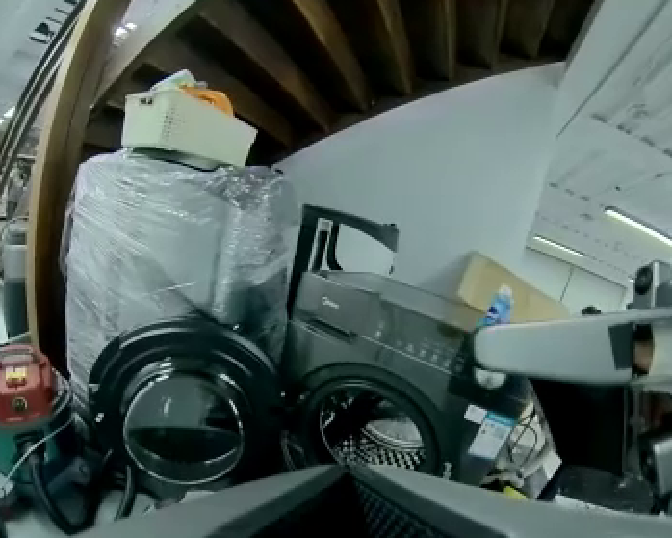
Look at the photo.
**Question:** For the point at (322, 461) and the bare drum at (370, 427), whose distance to the camera is larger?
**Answer:** The bare drum at (370, 427) is the farther one.

**Question:** What depth would a depth sensor at the camera report for the point at (534, 295)?
**Answer:** I'd say 43.8 inches.

**Question:** Roughly how far is the point at (441, 162) from the bare drum at (370, 427) in the actual scene?
**Answer:** My estimate is 61.4 inches.

**Question:** Need the closer of the point at (441, 162) and the point at (409, 359) to the camera.
**Answer:** The point at (409, 359), by the look of it.

**Question:** Find the real distance, not the image one, between the point at (495, 278) and the point at (534, 295).
**Answer:** Straight line: 7.8 inches.

**Question:** What distance separates the point at (528, 336) from the camera?
**Answer:** 4.7 inches or so.

**Question:** So how far is the point at (528, 336) from the point at (414, 313)?
**Answer:** They're about 18.7 inches apart.

